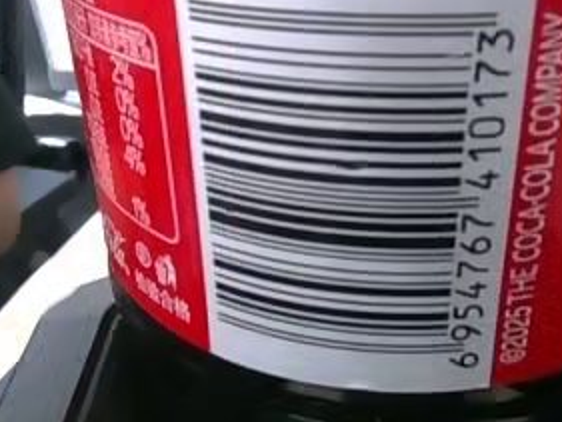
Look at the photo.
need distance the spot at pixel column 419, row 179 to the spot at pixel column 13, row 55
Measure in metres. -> 0.668 m
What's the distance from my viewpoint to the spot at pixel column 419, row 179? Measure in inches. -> 2.1 in
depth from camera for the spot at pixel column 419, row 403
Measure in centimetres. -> 6.1 cm
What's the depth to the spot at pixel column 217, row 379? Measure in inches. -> 2.6 in
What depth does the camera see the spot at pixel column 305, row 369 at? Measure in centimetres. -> 6.1 cm
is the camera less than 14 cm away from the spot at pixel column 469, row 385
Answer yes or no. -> Yes
